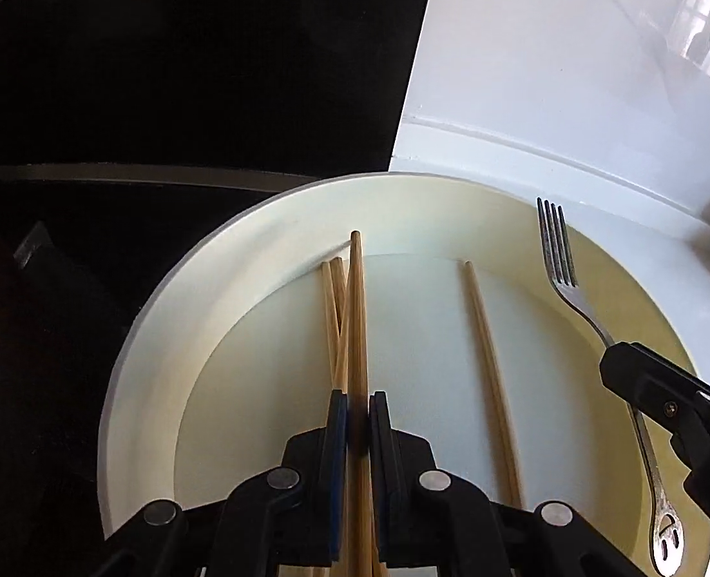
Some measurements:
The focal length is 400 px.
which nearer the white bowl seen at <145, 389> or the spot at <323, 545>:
spot at <323, 545>
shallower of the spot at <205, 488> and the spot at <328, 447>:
spot at <328, 447>
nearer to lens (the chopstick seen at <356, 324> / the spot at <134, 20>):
chopstick seen at <356, 324>
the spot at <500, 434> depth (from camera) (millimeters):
186
